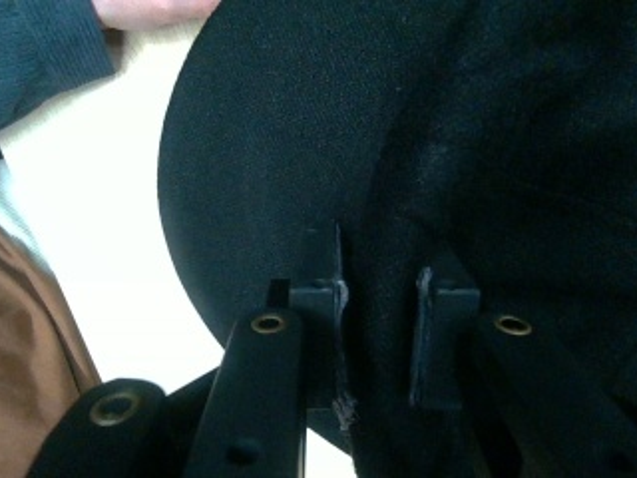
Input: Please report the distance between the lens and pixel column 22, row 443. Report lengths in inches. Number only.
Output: 14.1
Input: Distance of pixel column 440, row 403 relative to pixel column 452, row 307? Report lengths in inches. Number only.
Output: 0.8
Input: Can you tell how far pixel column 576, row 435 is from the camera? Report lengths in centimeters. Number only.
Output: 5.0
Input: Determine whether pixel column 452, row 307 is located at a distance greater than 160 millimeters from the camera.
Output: No.
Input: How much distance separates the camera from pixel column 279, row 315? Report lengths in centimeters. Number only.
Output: 7.7
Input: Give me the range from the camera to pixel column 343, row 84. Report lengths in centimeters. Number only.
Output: 12.0
